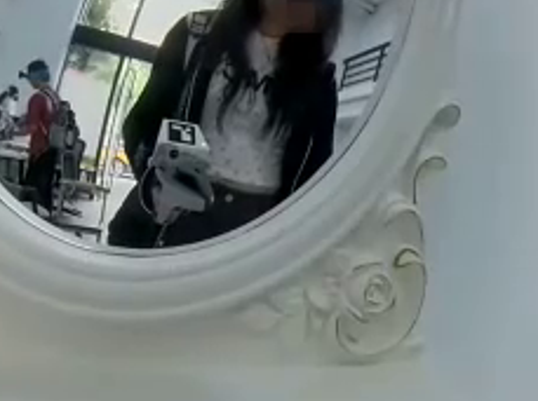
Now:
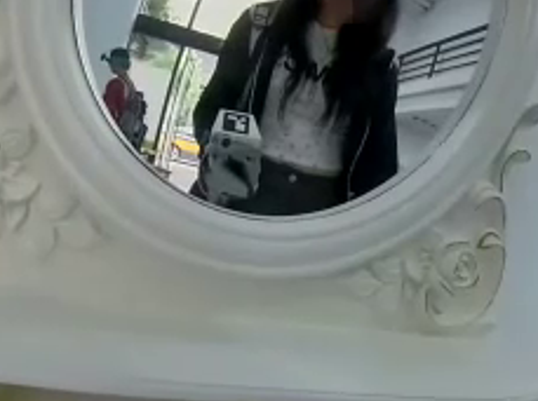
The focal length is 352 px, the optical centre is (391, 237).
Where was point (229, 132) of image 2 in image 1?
moved
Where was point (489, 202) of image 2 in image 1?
[401, 216]
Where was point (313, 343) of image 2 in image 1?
[209, 388]
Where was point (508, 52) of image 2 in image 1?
[415, 51]
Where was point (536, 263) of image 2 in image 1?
[464, 277]
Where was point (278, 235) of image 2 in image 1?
[157, 272]
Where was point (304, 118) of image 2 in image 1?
moved
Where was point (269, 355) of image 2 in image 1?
out of view
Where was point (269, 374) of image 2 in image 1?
out of view
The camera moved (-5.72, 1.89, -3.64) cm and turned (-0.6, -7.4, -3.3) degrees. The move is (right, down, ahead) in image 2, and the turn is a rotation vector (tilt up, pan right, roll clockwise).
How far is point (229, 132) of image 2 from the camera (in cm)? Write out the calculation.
Same point in image 1: it moved, so can't triangulate
Estimated depth ≈ 31.4 cm
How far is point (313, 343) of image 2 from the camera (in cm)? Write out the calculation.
Same point in image 1: (209, 388)
Lens distortion: too large to triangulate
Estimated depth ≈ 34.8 cm
